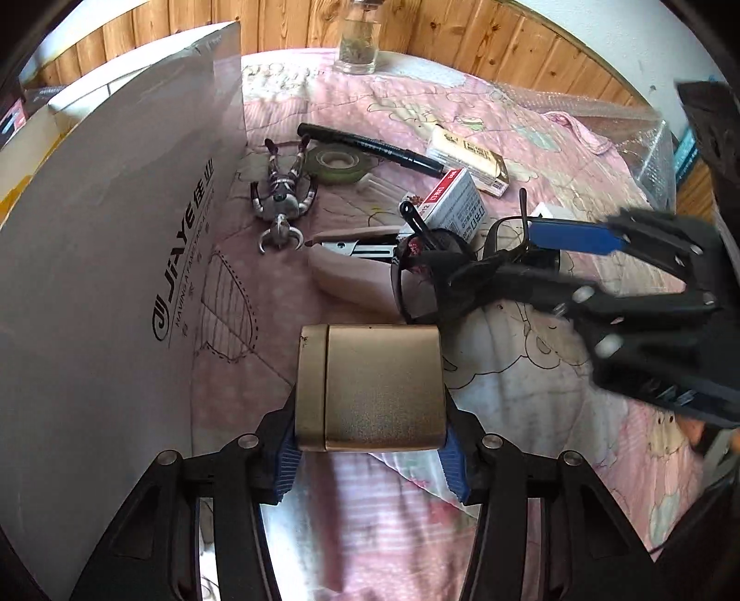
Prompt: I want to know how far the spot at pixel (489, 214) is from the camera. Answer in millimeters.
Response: 211 mm from the camera.

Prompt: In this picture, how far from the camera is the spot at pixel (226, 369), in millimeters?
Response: About 129 mm.

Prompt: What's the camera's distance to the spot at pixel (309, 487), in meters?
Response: That's 0.111 m.

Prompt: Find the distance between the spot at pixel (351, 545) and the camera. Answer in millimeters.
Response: Roughly 101 mm from the viewpoint.

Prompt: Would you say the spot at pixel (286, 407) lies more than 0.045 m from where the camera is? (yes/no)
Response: Yes.

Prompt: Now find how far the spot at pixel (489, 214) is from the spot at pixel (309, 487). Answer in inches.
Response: Approximately 9.0 in.

